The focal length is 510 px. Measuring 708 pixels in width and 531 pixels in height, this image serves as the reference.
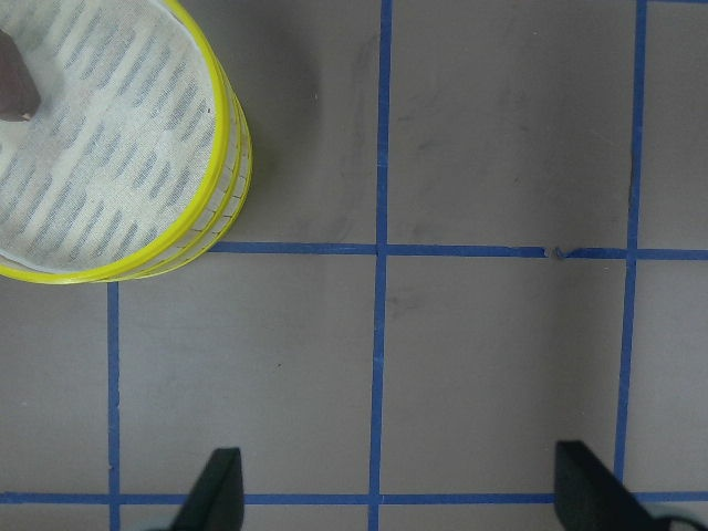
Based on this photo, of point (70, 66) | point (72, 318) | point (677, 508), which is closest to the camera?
point (70, 66)

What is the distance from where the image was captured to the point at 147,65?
36.7 cm

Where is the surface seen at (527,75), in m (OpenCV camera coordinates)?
(0.152, -0.170, 0.466)

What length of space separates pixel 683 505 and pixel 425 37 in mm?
515

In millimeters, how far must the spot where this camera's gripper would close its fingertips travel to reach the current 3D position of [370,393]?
327

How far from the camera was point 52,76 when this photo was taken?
1.196ft

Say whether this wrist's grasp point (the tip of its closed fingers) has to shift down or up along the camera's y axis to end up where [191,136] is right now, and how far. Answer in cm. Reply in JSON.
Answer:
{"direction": "up", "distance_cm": 15.1}

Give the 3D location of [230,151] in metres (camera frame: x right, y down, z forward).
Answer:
(-0.092, -0.079, 0.362)

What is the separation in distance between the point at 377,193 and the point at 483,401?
0.724 ft

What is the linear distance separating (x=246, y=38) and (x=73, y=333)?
12.16 inches

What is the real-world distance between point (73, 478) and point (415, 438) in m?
0.322

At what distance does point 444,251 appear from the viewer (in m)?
0.473

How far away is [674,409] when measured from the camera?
0.494 metres

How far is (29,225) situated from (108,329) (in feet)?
0.434

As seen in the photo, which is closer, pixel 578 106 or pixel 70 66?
pixel 70 66

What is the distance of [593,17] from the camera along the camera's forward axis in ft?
1.523

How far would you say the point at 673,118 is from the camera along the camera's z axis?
1.554 feet

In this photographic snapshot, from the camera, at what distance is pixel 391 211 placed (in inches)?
18.47

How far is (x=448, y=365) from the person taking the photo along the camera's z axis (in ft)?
1.579

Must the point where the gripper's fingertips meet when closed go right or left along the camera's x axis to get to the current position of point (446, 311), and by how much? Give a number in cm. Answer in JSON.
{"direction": "right", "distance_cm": 6.9}

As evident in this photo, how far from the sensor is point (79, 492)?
1.560ft

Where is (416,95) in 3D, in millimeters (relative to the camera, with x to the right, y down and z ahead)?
(50, -151, 463)

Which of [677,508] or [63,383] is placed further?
[677,508]

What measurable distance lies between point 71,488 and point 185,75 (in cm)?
39.0

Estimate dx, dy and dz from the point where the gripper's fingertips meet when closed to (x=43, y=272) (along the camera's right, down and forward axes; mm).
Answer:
(-233, -53, 198)

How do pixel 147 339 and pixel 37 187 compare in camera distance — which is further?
pixel 147 339

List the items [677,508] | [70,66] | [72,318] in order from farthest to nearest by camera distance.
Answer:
[677,508] > [72,318] > [70,66]
